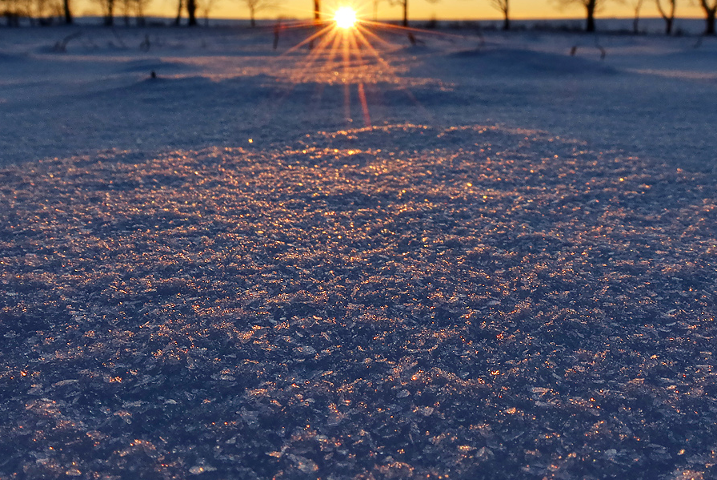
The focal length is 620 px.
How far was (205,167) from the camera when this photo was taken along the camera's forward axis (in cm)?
309

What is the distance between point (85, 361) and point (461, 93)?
4.68 meters

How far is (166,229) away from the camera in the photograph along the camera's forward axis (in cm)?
219

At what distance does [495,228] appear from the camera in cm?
214

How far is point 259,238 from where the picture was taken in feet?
6.87

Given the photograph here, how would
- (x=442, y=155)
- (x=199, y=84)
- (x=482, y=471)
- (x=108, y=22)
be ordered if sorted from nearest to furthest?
1. (x=482, y=471)
2. (x=442, y=155)
3. (x=199, y=84)
4. (x=108, y=22)

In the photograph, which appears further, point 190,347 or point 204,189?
point 204,189

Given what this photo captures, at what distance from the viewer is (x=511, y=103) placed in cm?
517

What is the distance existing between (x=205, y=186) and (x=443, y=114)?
2.40m

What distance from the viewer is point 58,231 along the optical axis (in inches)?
85.4

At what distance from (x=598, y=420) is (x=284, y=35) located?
22.5 m

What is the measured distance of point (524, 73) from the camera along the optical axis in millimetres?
7520

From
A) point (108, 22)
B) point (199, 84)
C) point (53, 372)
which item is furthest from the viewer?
point (108, 22)

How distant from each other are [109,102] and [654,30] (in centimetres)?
3206

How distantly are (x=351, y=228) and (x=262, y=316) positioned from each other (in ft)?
2.28

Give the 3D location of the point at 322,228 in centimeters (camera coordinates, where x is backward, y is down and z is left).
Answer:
(-218, -4, 12)

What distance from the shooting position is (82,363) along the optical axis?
53.9 inches

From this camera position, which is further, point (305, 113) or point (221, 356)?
point (305, 113)

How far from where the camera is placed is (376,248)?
199 cm

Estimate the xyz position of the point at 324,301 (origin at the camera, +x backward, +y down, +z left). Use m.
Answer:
(-1.63, 0.16, 0.09)

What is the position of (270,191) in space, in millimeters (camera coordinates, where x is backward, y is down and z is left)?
(-2650, -204, 372)

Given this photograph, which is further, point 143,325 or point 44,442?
point 143,325

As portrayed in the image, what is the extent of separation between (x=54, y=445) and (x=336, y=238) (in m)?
1.13
